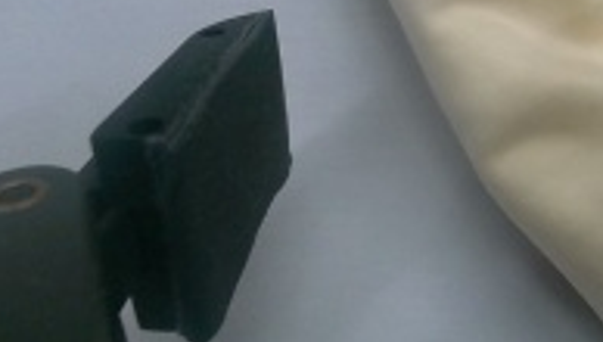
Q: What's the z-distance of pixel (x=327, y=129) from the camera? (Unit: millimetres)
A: Somewhere near 135 millimetres.
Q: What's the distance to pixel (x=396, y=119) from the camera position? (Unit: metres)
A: Depth: 0.136 metres.
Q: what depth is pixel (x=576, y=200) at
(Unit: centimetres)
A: 9.7 centimetres.
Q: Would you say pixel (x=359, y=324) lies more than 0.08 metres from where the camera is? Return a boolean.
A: true
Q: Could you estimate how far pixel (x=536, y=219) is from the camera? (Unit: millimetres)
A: It's roughly 99 millimetres from the lens.
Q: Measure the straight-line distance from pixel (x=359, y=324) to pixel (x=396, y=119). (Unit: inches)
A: Roughly 1.6 inches in a straight line.
